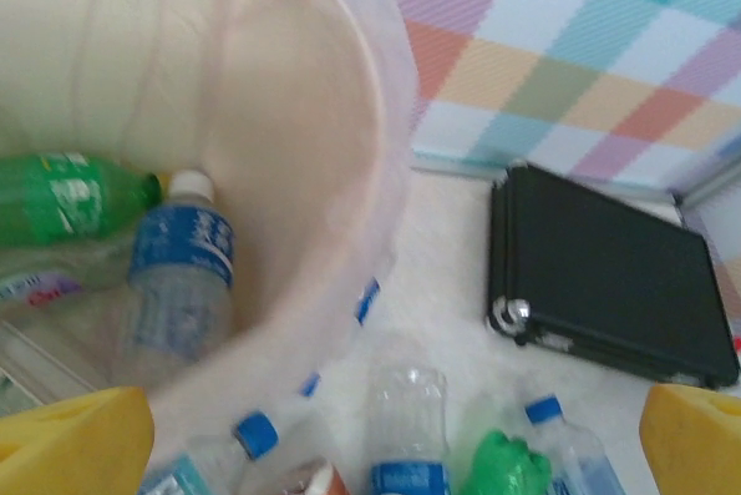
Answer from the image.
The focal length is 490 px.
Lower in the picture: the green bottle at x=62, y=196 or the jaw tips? The jaw tips
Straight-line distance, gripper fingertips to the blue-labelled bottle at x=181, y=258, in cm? 24.6 centimetres
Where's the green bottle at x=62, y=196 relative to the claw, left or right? Left
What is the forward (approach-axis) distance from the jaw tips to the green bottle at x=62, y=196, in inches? 8.6 inches
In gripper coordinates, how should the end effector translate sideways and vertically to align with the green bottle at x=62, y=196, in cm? 20.9 centimetres left, 4.4 centimetres down
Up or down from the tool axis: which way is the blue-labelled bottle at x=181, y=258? Down
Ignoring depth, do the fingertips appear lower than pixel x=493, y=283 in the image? Yes
